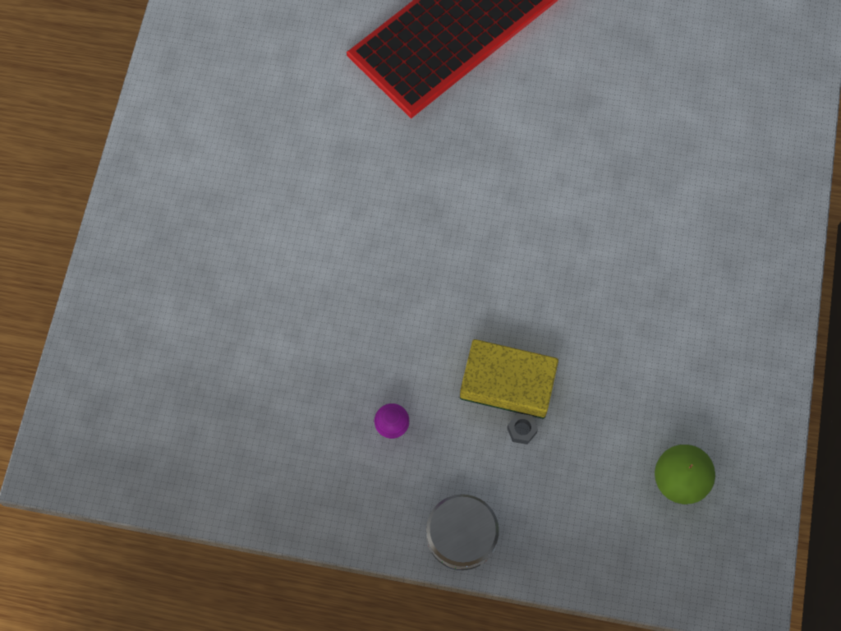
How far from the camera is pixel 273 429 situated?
5.495 feet

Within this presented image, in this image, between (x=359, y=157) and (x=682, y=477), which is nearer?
(x=682, y=477)

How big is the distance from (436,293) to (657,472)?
35.6 centimetres

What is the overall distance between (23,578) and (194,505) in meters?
1.012

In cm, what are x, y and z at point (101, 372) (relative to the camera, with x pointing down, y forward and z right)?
(7.1, 170.0, -39.6)

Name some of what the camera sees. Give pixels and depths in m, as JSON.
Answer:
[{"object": "can", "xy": [461, 531], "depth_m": 1.596}, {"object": "sponge", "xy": [508, 379], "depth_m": 1.661}]

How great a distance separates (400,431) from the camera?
164.2 centimetres

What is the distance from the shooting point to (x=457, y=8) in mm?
1864

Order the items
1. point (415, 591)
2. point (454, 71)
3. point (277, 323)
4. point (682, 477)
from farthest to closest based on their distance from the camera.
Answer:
point (415, 591)
point (454, 71)
point (277, 323)
point (682, 477)

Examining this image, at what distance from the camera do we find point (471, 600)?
249.5 cm

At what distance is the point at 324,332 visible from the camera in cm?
171.9

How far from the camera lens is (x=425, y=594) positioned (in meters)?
2.499

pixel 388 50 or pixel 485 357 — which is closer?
pixel 485 357

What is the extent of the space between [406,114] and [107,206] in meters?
0.410

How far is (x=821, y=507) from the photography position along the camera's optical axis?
248.5cm

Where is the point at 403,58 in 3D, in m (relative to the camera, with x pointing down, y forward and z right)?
(-0.344, 1.837, -0.023)

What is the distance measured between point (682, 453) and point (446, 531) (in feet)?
0.952

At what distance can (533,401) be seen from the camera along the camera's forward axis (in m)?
1.651
